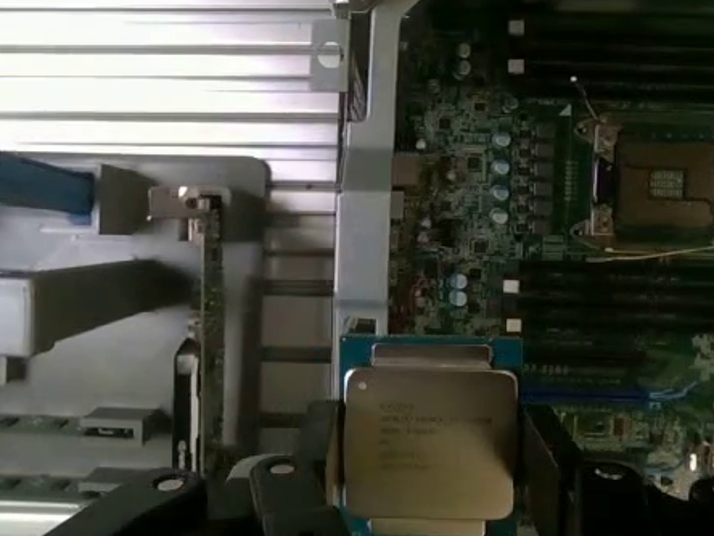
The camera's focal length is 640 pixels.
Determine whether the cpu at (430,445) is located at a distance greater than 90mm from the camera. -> Yes
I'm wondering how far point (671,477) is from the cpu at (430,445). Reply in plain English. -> It's about 276mm.
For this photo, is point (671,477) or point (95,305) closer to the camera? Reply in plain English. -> The nearer one is point (95,305).
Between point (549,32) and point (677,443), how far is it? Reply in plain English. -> roughly 238mm
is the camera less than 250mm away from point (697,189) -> No
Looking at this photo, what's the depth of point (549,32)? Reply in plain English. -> It's roughly 335mm from the lens.
